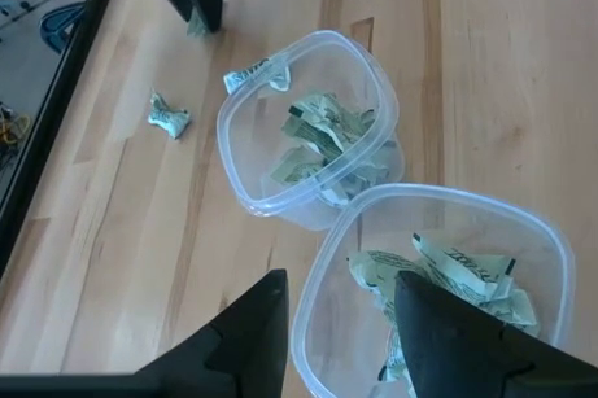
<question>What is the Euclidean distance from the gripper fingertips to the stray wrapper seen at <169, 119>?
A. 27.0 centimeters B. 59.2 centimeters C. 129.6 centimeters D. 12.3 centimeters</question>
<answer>A. 27.0 centimeters</answer>
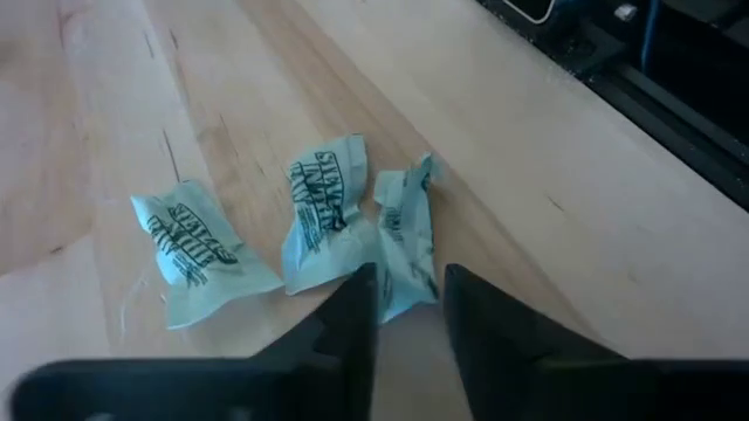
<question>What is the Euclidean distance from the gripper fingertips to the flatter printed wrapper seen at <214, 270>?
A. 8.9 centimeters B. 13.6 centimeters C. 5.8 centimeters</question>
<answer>C. 5.8 centimeters</answer>
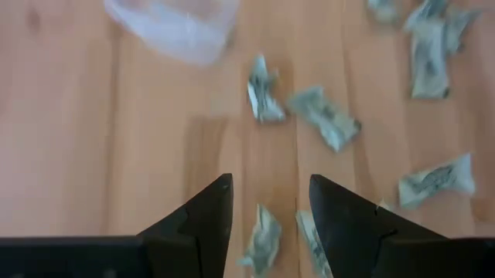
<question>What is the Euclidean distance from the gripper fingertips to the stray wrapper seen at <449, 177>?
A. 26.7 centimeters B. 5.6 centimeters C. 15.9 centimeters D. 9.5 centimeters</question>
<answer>C. 15.9 centimeters</answer>
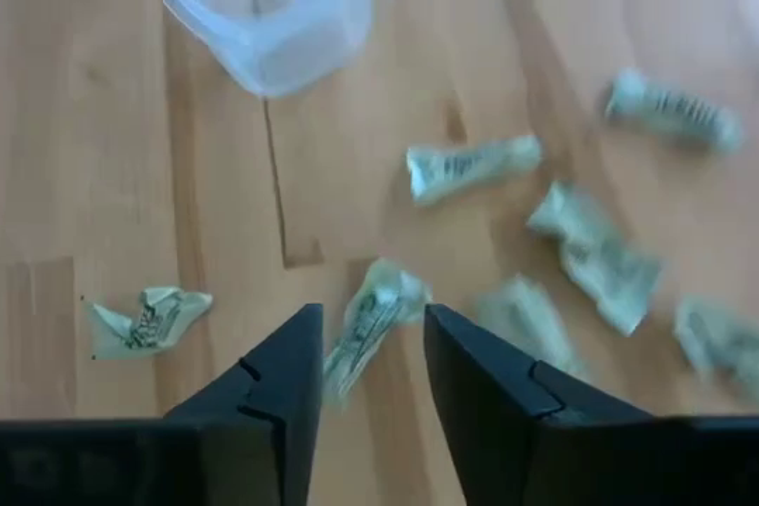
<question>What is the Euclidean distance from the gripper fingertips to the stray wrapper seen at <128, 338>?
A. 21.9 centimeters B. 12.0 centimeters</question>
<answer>B. 12.0 centimeters</answer>
